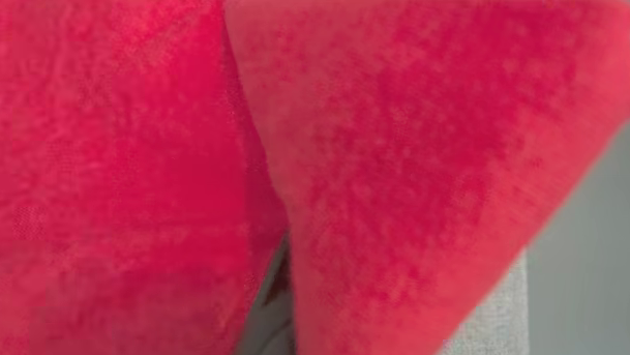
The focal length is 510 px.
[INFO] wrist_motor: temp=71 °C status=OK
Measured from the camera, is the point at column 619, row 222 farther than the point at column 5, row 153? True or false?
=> true
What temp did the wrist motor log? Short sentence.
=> The wrist motor logged 71 °C.
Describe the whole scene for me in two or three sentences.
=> Soft, fuzzy pinkish-red material fills most of the frame, with a fold or gap running down between a left and a right section. A plain grey background shows on the right, with a lighter grey surface near the bottom. Something dark and greyish is partly visible in the gap at the bottom.
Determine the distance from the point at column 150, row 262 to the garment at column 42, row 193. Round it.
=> 4 centimetres
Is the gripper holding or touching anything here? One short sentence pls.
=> I can't tell, since no gripper fingers are clearly visible in this view.
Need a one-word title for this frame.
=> Fabric
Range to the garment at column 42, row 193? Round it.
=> 16 centimetres
